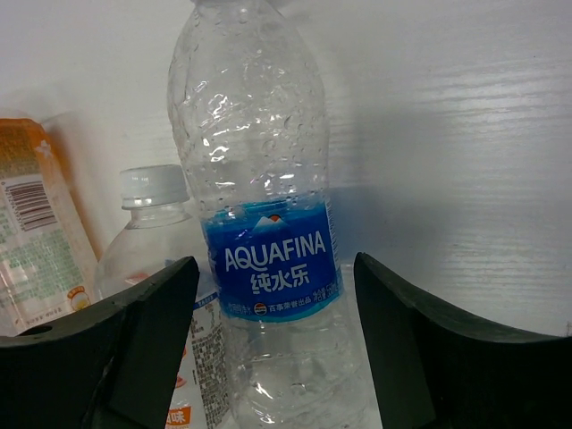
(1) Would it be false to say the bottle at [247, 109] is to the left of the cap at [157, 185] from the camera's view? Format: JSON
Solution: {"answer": "yes"}
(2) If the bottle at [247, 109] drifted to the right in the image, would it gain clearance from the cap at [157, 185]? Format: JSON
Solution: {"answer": "yes"}
